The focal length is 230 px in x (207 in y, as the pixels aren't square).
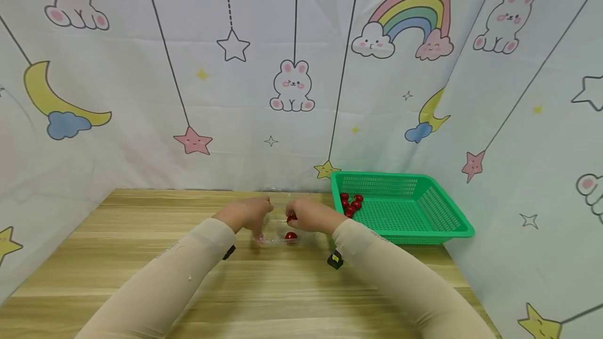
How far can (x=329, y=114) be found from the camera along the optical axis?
24.72 inches

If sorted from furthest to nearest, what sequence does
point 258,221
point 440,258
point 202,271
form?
point 440,258, point 258,221, point 202,271

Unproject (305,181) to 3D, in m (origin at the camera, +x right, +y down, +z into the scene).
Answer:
(0.000, 0.046, 0.784)

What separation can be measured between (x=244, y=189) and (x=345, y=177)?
34.5 cm

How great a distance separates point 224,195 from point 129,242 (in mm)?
272

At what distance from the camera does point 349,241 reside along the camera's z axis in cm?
43.8

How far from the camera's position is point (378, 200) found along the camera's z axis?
797 mm

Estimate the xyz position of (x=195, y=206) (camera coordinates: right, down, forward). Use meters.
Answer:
(-0.329, 0.125, 0.692)

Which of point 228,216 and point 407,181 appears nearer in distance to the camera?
point 228,216

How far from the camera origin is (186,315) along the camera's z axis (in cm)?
45.9

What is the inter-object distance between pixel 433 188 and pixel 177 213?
2.563 ft

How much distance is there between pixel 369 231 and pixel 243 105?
18.00 inches

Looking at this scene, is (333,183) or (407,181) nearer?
(333,183)

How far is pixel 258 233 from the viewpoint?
55.0 cm

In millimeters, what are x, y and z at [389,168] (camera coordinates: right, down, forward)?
(275, -1, 760)

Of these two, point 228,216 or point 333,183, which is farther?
point 333,183

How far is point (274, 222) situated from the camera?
67.5cm

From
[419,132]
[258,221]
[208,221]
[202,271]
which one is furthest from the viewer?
[419,132]

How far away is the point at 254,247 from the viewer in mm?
601

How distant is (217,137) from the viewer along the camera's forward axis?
0.652 meters

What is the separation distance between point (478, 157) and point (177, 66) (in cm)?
79.4

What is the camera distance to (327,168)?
0.753 metres

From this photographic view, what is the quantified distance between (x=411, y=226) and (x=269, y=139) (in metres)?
0.520
